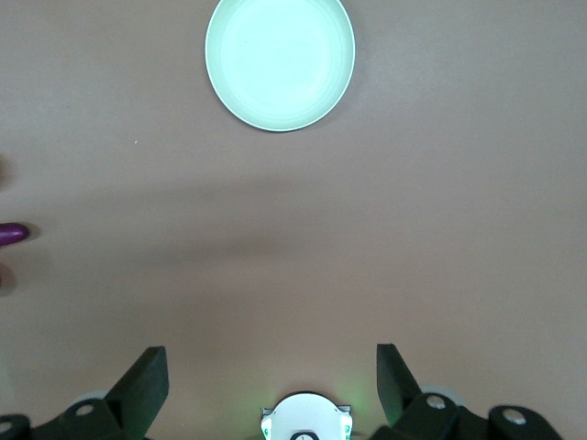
How far off is the spot at pixel (525, 180) from whoever took this picture?
=> Approximately 0.589 meters
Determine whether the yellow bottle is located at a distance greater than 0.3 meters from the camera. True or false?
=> This image doesn't seem to have a yellow bottle in it.
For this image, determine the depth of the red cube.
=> I can't spot any red cube.
Locate a green plate with one point.
=> (280, 62)
Checking: how far is the spot at pixel (474, 169) from the spot at pixel (149, 192)?
=> Approximately 0.551 meters
